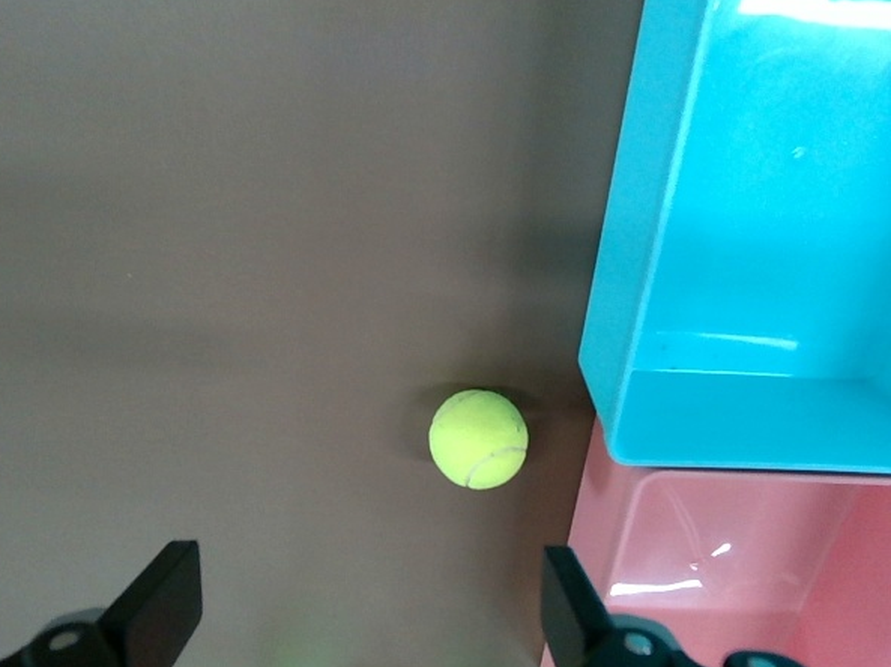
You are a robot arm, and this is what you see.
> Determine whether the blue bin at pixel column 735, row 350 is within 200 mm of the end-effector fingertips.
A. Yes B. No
B
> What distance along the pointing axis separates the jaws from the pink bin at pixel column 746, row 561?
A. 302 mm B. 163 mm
A
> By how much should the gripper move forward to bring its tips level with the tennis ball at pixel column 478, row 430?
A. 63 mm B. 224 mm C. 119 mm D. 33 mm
B
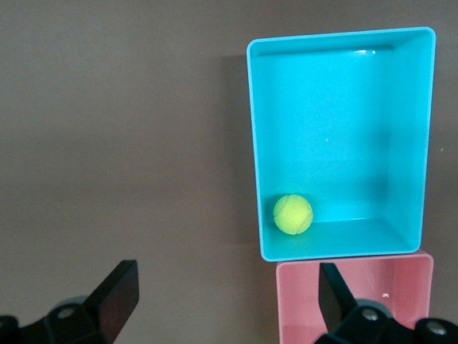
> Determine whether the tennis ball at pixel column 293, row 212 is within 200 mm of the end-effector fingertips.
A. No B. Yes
A
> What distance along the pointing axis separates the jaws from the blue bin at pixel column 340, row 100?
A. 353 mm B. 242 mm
A
